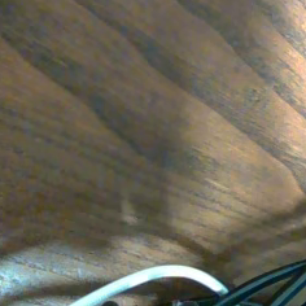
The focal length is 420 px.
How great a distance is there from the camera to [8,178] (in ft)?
0.32

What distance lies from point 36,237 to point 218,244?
0.179 feet

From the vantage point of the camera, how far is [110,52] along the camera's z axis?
3.93 inches

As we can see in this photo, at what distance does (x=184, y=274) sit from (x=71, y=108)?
0.06 metres

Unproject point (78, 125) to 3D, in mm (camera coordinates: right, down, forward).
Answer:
(-18, -6, 100)

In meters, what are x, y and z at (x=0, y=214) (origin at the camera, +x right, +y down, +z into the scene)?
(-0.036, 0.014, 0.097)

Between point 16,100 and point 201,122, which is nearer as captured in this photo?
point 16,100

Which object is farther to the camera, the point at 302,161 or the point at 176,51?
the point at 302,161

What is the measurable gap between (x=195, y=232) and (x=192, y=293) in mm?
20

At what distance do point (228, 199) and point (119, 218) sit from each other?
0.03 meters

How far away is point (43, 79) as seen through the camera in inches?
3.73

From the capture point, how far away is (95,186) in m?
0.11

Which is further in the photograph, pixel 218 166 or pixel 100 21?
pixel 218 166

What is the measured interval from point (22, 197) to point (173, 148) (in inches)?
1.59

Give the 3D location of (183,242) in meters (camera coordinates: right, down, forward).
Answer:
(0.009, 0.026, 0.121)

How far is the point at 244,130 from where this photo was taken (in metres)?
0.12

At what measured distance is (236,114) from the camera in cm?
11.9

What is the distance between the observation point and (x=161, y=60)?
0.346 ft

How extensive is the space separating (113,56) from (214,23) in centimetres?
2.9

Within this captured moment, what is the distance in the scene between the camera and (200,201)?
0.12 metres

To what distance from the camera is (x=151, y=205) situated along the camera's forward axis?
114 mm
